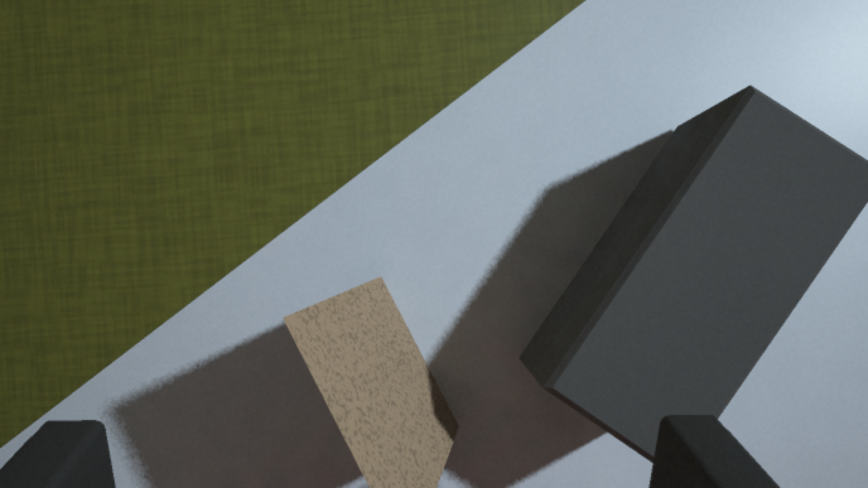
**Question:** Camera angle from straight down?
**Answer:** 2°.

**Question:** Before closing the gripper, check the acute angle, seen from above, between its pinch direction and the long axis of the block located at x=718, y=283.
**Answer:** 56°.

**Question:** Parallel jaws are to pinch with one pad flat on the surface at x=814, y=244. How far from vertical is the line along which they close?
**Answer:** 0°.

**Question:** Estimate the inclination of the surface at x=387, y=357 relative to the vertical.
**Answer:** 10°.

